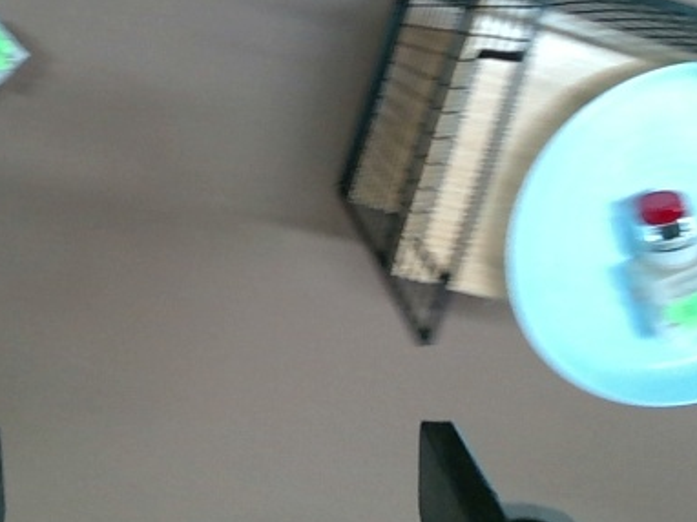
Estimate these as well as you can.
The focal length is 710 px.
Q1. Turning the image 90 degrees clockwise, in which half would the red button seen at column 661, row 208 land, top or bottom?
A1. bottom

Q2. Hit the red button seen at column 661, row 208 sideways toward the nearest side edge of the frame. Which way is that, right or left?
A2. right

